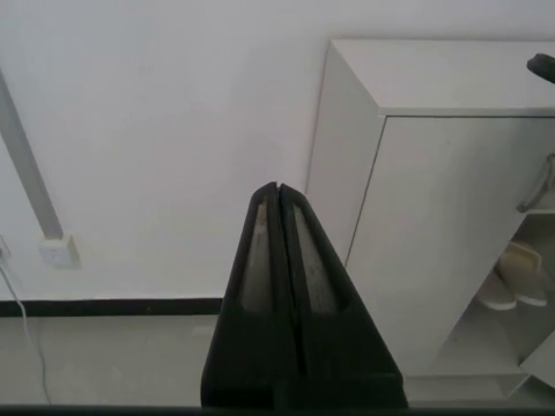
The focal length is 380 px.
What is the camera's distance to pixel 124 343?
1016mm

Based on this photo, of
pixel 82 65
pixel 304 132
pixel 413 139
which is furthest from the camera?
pixel 304 132

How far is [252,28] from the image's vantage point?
0.641m

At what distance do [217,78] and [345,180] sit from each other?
0.306 meters

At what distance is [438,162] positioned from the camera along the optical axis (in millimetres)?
487

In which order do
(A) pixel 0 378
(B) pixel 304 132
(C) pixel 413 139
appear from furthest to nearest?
(A) pixel 0 378, (B) pixel 304 132, (C) pixel 413 139

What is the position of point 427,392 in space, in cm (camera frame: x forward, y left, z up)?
(100.7, -38.6, -48.0)

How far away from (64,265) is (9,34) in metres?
0.558

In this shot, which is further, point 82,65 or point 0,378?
point 0,378

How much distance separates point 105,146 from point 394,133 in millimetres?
563

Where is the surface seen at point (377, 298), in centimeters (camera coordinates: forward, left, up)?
(66.2, -16.9, -15.6)

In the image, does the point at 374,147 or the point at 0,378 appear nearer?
the point at 374,147

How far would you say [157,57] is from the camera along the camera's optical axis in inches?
25.54

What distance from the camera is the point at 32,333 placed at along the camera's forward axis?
1008 mm

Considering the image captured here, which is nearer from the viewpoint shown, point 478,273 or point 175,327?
point 478,273

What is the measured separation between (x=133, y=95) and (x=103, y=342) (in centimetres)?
70.5

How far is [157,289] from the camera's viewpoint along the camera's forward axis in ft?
3.363

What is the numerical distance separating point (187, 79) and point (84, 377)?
0.808 metres

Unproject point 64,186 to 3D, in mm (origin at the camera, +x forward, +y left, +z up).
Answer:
(785, 463, 46)

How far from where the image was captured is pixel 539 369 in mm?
901

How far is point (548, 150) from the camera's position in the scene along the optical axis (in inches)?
19.83

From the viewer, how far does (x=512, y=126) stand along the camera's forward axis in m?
0.471

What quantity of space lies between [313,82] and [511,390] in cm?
91.8
